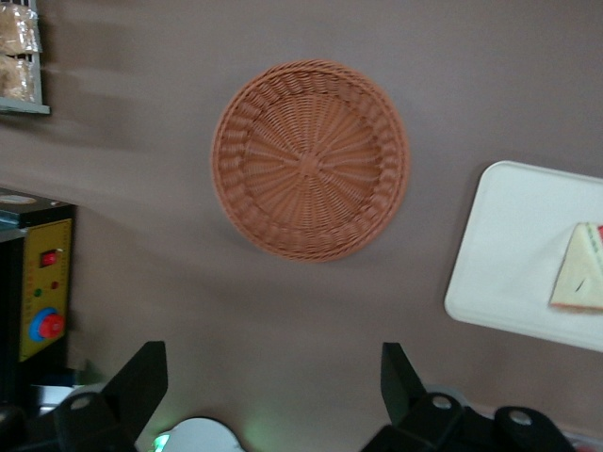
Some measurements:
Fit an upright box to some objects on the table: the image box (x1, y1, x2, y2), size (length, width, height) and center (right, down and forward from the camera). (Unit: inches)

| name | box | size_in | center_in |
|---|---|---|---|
| brown wicker basket | [212, 60, 410, 261] | [11.2, 11.2, 2.1] | [0.5, -3.7, 22.2] |

